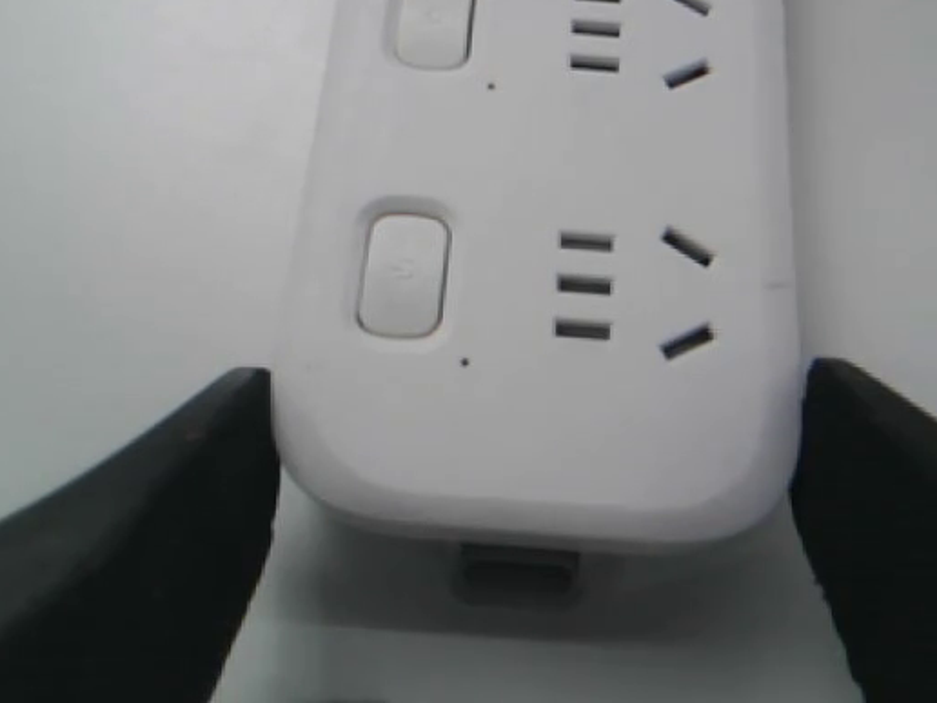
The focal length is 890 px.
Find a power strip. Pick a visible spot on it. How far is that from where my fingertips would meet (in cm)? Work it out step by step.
Where the fingertips would meet: pixel (541, 465), depth ≈ 12.0 cm
Power strip: pixel (538, 349), depth ≈ 10.4 cm
Ahead = object depth − fingertip depth = 10.4 − 12.0 = -1.6 cm
Right of the fingertips ≈ -0.1 cm
Down from the fingertips ≈ -1.8 cm
Total distance = √(ahead² + right² + down²) = √((-1.6)² + (-0.1)² + (-1.8)²) = 2.4 cm
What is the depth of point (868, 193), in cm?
16.1
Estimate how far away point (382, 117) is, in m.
0.115
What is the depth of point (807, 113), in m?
0.166
